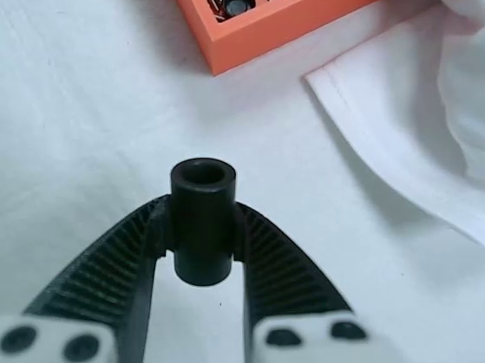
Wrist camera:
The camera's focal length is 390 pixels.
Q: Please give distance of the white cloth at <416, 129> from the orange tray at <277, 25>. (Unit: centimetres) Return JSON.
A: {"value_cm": 8.6}
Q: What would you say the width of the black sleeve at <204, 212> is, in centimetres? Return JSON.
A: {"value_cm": 2.1}
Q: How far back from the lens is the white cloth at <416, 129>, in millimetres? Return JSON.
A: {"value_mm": 188}
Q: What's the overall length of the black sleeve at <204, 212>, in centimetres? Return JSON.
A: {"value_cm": 4.4}
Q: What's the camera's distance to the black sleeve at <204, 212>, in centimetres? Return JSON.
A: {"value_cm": 11.8}
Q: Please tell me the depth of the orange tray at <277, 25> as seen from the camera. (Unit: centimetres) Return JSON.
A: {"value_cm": 16.1}
